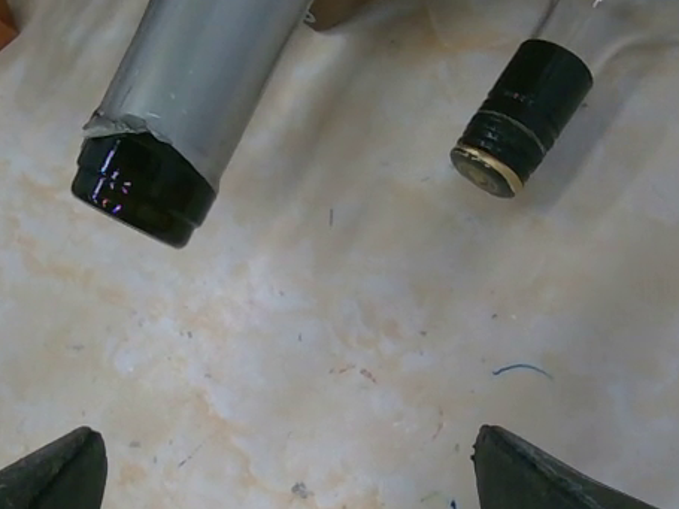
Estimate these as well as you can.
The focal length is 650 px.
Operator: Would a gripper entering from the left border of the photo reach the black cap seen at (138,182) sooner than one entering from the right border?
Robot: Yes
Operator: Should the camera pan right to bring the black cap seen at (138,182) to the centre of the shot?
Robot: No
